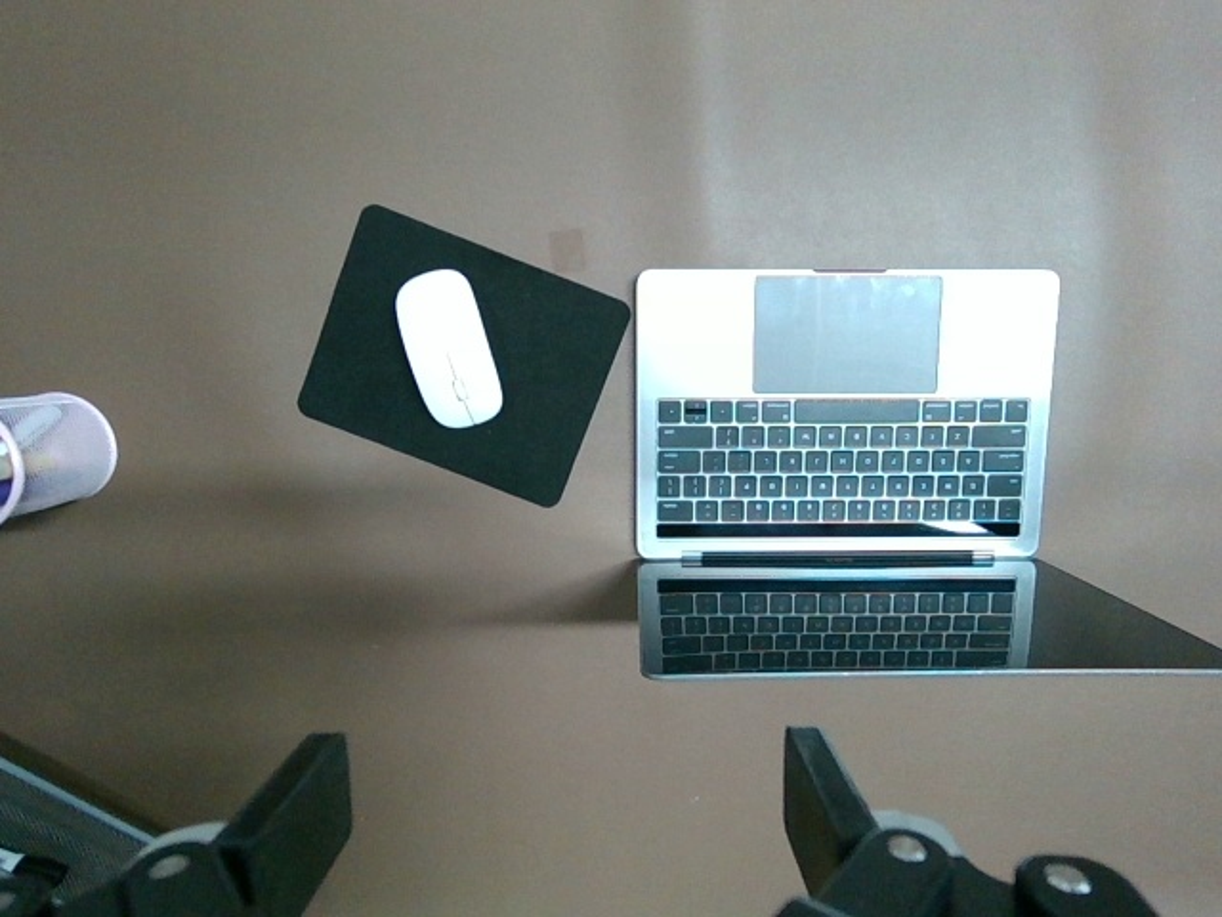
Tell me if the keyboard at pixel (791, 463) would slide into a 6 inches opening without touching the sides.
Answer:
yes
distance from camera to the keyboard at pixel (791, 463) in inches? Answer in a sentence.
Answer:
The z-distance from the camera to the keyboard at pixel (791, 463) is 21.5 inches.
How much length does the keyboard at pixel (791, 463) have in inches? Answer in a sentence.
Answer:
The longest side of the keyboard at pixel (791, 463) is approximately 10.8 inches.
